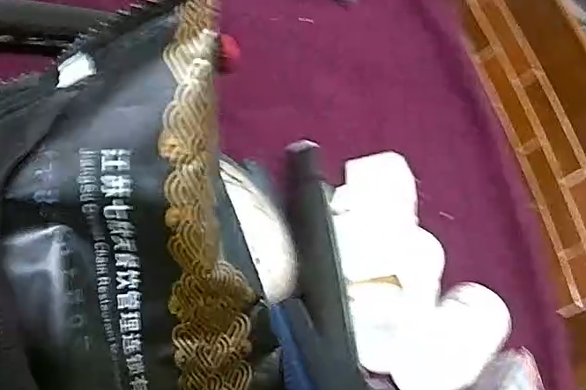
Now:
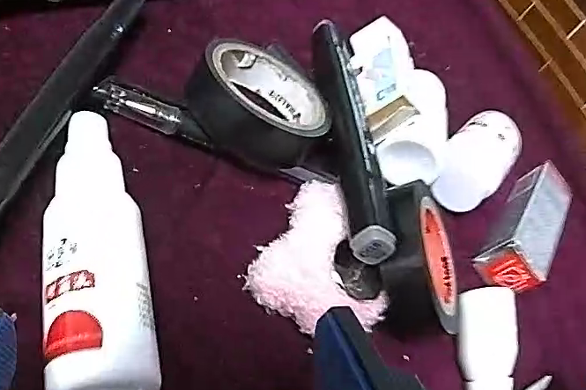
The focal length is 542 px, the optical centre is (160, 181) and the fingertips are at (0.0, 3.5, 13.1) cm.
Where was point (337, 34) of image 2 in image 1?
[330, 163]
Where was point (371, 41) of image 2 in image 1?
[368, 177]
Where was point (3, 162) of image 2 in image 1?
out of view
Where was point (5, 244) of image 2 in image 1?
out of view
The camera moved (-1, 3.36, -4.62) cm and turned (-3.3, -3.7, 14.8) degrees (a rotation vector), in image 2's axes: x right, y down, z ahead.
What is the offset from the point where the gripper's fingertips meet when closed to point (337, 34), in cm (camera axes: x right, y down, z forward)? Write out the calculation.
In image 1: (330, 163)
Lens distortion: too large to triangulate
Estimated depth ≈ 24.6 cm
Right of the camera ≈ 8.6 cm
Down from the camera ≈ -7.1 cm
From the fingertips = (right, down, depth) - fingertips = (8.6, -7.1, 24.6) - (0.0, 3.5, 13.1) = (8.6, -10.6, 11.5) cm
Between the fingers? no
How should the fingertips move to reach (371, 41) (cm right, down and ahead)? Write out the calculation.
In image 1: (368, 177)
Lens distortion: too large to triangulate
Estimated depth ≈ 25.7 cm
Right of the camera ≈ 10.9 cm
Down from the camera ≈ -7.2 cm
From the fingertips = (right, down, depth) - fingertips = (10.9, -7.2, 25.7) - (0.0, 3.5, 13.1) = (10.9, -10.7, 12.6) cm
Between the fingers? no
